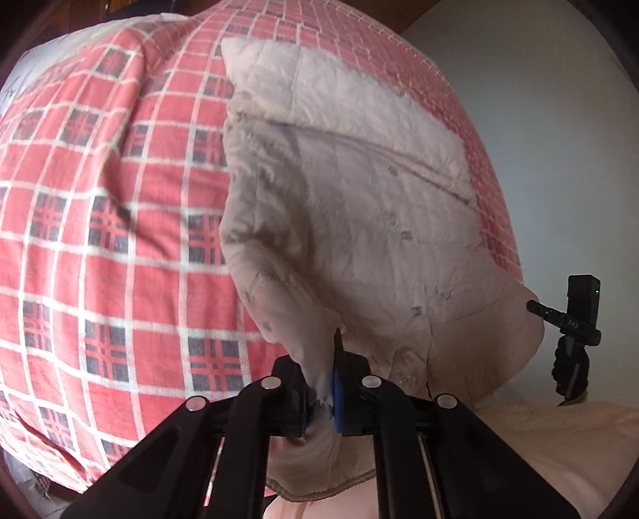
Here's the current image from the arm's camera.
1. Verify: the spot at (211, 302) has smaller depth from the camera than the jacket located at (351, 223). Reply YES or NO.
YES
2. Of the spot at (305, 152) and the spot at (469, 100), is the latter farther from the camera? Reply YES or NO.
YES
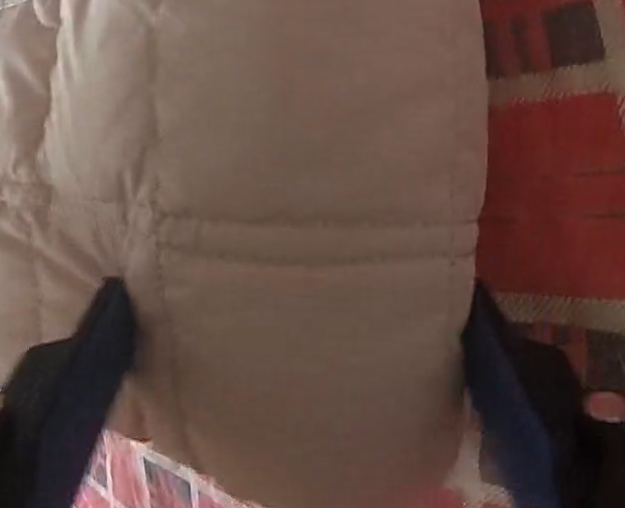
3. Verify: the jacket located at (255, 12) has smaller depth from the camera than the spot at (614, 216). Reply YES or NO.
YES
